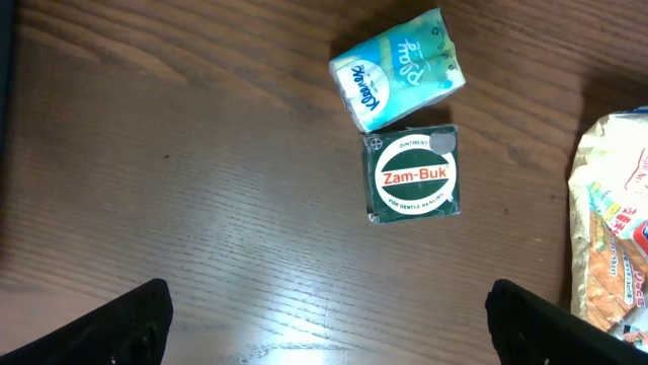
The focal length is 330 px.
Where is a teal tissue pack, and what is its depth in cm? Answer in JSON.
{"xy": [397, 74], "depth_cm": 20.2}
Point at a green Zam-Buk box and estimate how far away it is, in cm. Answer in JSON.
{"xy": [410, 165], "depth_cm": 22.3}
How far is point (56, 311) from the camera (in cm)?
26.0
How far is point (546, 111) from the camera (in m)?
0.24
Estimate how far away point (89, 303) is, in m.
0.26
